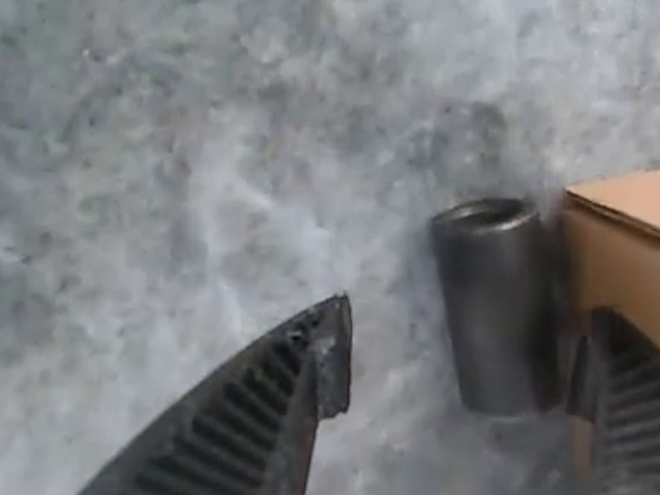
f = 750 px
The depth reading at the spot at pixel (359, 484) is 143mm.
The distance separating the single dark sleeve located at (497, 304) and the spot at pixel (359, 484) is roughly 44mm.
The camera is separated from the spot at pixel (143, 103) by 121mm.
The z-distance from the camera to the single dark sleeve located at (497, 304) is 126mm.
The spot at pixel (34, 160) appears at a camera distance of 121mm.
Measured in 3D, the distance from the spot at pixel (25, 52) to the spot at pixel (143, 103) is 18mm.
